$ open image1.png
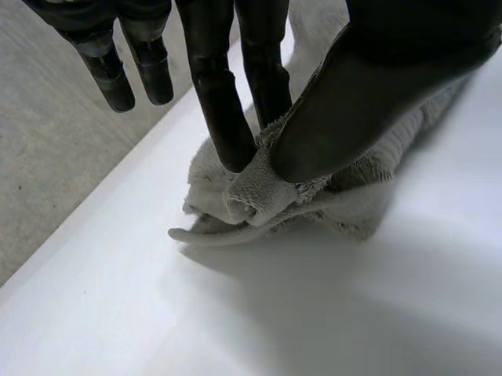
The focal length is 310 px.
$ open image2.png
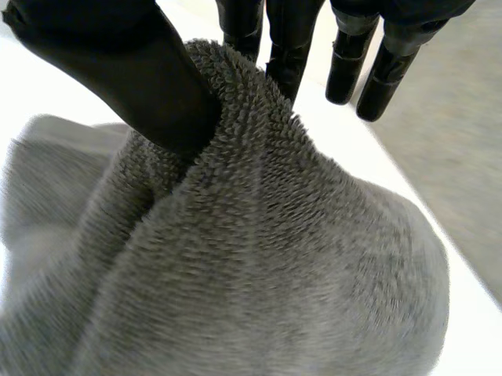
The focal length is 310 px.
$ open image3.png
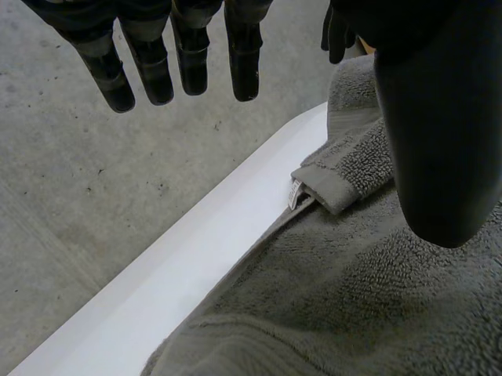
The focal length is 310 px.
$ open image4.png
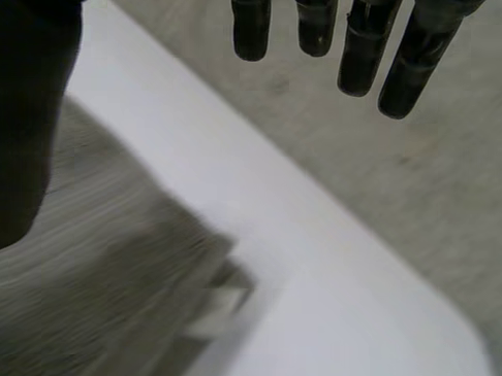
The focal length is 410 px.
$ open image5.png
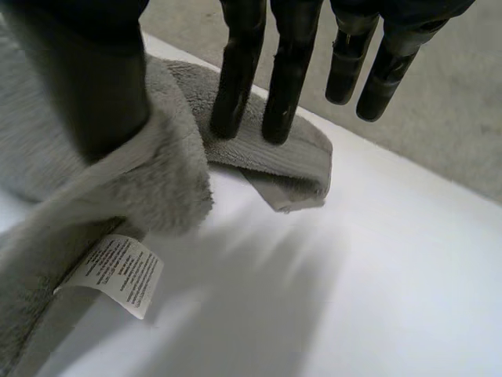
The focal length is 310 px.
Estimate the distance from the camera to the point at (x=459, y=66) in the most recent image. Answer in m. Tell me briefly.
0.528 meters.
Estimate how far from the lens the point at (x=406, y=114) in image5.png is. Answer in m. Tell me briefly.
Somewhere near 0.591 meters.
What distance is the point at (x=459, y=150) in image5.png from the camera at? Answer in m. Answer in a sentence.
The depth is 0.568 meters.
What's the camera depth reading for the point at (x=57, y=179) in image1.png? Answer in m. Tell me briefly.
Somewhere near 0.615 meters.
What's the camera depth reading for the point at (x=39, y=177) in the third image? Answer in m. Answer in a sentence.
I'd say 0.508 meters.
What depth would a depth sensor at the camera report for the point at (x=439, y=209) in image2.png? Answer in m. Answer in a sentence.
It's 0.657 meters away.
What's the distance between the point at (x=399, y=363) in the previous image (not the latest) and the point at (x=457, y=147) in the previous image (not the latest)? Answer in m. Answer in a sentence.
It comes to 0.296 meters.
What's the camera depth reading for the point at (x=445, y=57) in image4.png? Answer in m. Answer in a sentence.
It's 0.516 meters away.
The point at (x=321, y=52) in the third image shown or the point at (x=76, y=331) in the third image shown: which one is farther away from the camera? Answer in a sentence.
The point at (x=321, y=52) in the third image shown sits farther back.
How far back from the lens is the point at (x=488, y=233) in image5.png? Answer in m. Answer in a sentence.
Its depth is about 0.439 meters.
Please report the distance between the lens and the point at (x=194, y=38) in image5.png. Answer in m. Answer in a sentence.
I'd say 0.759 meters.
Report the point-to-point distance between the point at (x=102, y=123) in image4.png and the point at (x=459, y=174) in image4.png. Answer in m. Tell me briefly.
Best guess: 0.444 meters.
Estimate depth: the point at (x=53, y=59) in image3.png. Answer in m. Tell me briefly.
About 0.548 meters.
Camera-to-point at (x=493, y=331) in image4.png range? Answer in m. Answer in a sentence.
The depth is 0.568 meters.
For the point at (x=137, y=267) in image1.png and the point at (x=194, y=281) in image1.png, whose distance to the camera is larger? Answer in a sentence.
It would be the point at (x=137, y=267) in image1.png.
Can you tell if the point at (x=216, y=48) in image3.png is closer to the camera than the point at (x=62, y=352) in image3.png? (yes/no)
no
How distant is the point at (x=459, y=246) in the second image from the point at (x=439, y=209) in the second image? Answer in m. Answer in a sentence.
My estimate is 0.083 meters.
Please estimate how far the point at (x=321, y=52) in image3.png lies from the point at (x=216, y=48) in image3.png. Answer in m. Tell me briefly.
Close to 0.435 meters.
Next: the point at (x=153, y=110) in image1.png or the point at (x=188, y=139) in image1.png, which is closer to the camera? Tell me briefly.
Going with the point at (x=188, y=139) in image1.png.
